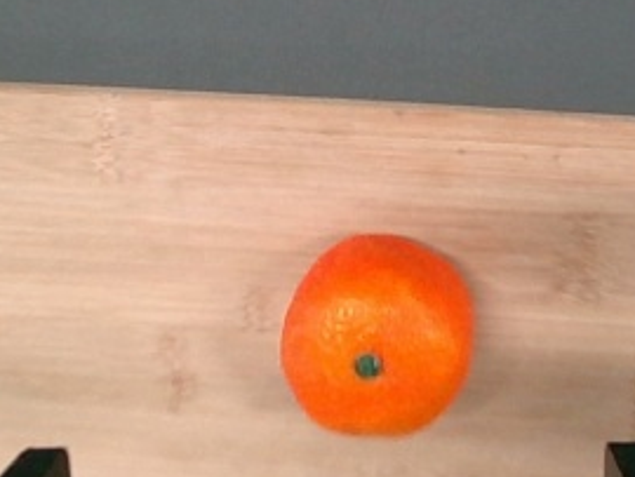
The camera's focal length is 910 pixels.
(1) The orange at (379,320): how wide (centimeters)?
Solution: About 6.5 cm.
